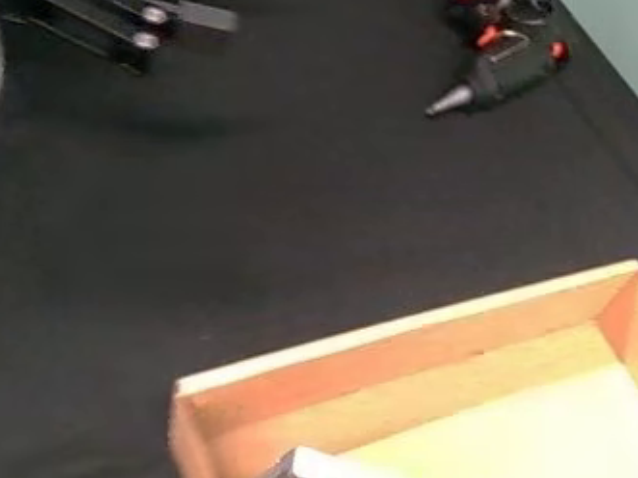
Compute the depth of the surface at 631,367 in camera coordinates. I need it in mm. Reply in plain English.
In this image, the depth of the surface at 631,367 is roughly 325 mm.

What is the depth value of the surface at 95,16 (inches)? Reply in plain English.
The z-distance from the camera to the surface at 95,16 is 9.6 in.

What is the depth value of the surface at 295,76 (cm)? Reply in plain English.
The surface at 295,76 appears at a camera distance of 39.4 cm.

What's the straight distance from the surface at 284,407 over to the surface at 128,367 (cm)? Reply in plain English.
From the surface at 284,407 to the surface at 128,367 it is 5.8 cm.

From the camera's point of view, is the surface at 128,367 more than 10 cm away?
yes

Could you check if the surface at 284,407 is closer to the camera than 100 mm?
no

